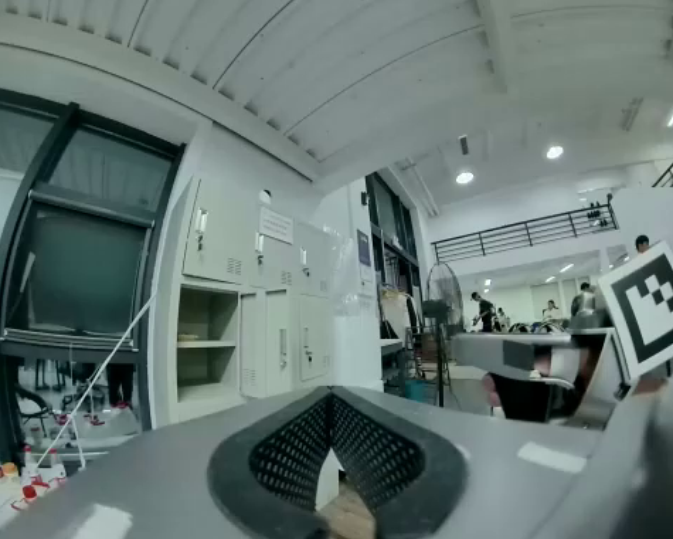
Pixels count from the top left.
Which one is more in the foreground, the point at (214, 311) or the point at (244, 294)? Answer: the point at (244, 294)
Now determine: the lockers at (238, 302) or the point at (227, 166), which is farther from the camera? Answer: the point at (227, 166)
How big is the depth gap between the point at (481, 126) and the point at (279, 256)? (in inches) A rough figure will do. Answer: about 9 inches
